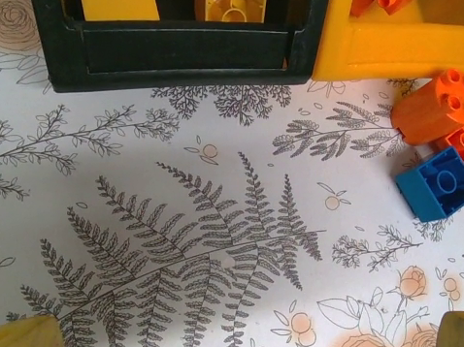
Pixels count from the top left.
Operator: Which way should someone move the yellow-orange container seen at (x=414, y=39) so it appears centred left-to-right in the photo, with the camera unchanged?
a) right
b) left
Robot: b)
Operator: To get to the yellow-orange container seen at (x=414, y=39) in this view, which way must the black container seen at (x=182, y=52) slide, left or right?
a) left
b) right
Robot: b)
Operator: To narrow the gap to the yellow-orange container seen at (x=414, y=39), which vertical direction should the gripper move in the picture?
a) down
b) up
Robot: b)
